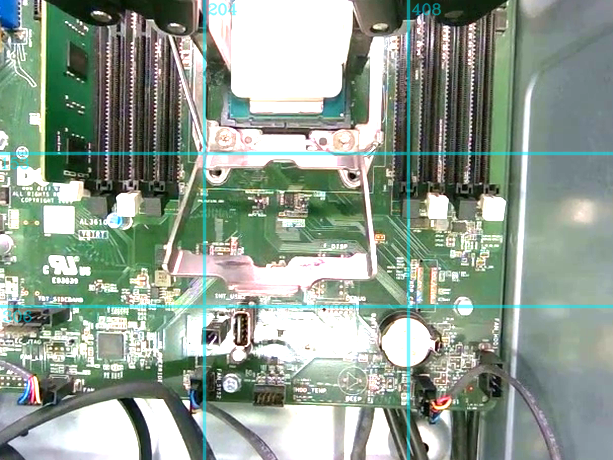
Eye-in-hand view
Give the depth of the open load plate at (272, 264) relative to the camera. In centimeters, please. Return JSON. {"value_cm": 16.4}
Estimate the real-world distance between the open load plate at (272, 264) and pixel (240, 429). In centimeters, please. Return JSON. {"value_cm": 6.1}
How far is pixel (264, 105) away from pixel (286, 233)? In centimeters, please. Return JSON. {"value_cm": 5.1}
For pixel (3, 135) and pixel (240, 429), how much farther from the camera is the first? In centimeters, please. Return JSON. {"value_cm": 3.8}
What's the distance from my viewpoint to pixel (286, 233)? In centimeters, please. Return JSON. {"value_cm": 16.5}
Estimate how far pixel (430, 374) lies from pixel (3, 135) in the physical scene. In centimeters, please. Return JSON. {"value_cm": 20.4}
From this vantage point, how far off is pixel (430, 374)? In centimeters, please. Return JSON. {"value_cm": 16.6}
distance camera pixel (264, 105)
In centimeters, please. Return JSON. {"value_cm": 15.2}
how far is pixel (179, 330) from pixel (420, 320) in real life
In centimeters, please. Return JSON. {"value_cm": 9.9}
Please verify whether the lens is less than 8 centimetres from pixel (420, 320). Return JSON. {"value": false}
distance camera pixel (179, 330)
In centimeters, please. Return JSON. {"value_cm": 16.8}
